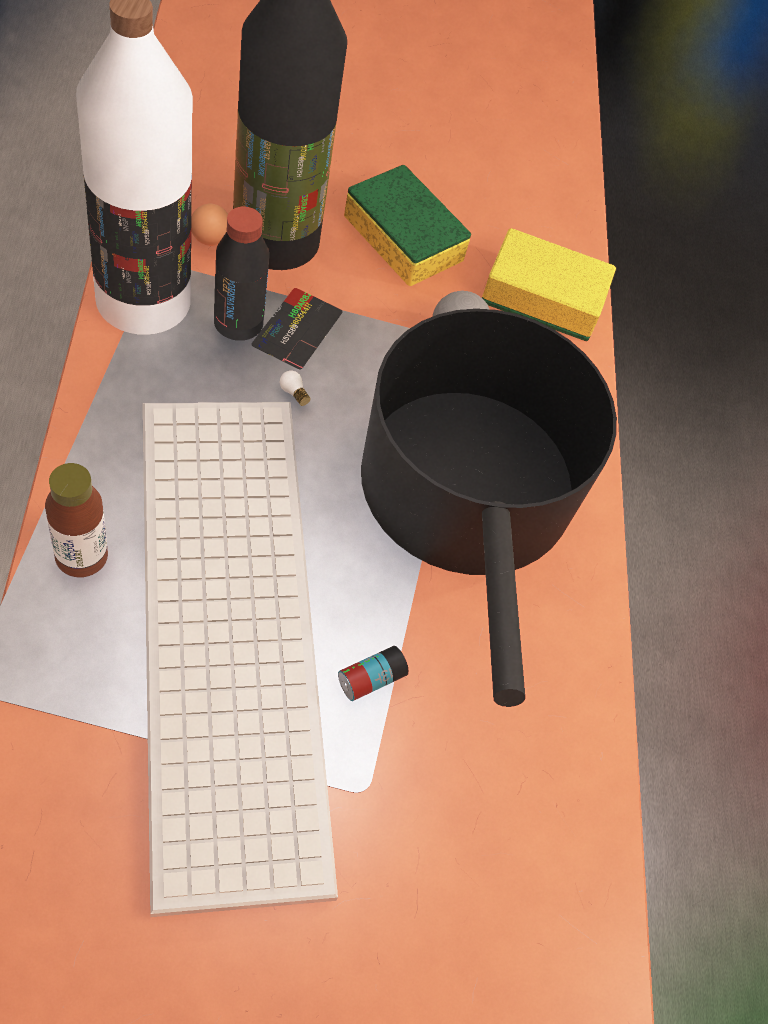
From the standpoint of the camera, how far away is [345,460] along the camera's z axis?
3.373ft

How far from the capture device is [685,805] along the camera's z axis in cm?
166.9

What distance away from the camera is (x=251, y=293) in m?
1.029

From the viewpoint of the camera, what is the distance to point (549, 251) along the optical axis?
3.764ft

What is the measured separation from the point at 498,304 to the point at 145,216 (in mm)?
370

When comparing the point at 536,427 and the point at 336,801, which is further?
the point at 536,427

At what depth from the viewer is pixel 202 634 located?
0.902m

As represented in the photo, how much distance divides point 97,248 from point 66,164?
1275 millimetres

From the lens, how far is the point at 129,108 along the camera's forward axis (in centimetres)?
86.2

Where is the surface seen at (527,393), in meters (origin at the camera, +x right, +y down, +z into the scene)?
(0.131, -0.108, 1.059)

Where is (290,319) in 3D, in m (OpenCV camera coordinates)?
(-0.089, -0.183, 1.102)

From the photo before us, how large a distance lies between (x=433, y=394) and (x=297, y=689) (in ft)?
1.075

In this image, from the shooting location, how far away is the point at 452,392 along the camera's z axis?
1.080 metres

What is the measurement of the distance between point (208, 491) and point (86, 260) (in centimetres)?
120.6

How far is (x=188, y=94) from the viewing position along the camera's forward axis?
2.939 ft

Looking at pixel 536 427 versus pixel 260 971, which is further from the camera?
pixel 536 427

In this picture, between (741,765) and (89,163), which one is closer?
(89,163)
